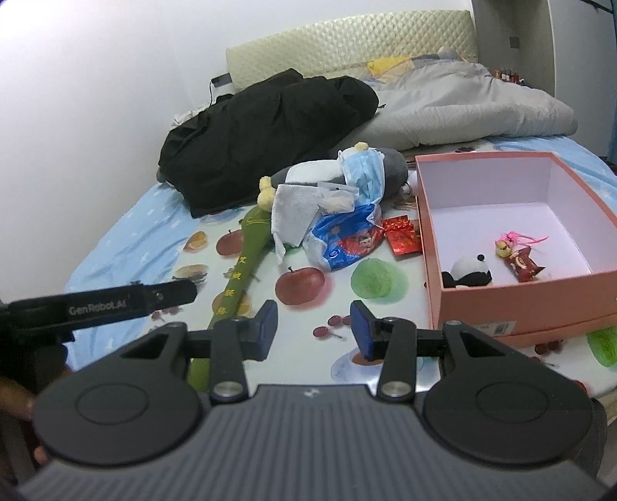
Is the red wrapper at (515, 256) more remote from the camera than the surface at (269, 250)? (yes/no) No
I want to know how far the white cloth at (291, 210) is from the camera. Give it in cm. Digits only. 52.8
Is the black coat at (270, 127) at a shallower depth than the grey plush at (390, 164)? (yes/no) No
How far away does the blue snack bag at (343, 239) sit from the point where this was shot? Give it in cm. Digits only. 51.0
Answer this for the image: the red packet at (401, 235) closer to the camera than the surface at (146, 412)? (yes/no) No
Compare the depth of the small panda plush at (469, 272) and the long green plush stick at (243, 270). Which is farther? long green plush stick
